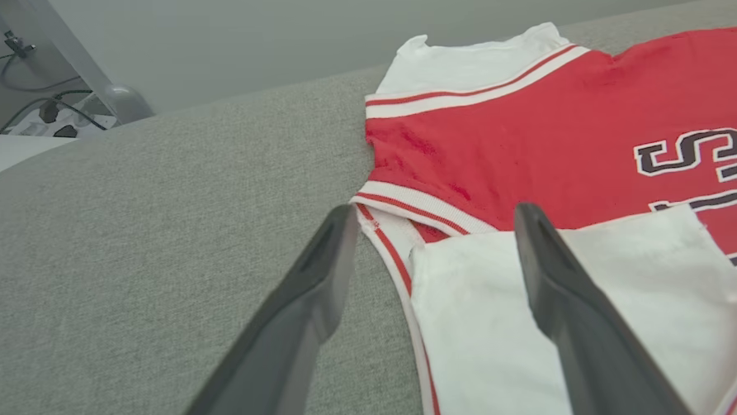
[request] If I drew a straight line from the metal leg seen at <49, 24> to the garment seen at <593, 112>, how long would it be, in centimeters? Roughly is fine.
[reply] 56 cm
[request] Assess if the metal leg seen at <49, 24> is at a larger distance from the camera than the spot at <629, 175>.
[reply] yep
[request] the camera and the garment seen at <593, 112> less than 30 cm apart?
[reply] yep
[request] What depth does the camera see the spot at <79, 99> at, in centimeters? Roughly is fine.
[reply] 93 cm
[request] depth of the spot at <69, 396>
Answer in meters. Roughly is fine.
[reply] 0.19 m
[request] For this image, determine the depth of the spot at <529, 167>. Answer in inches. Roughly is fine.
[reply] 8 in
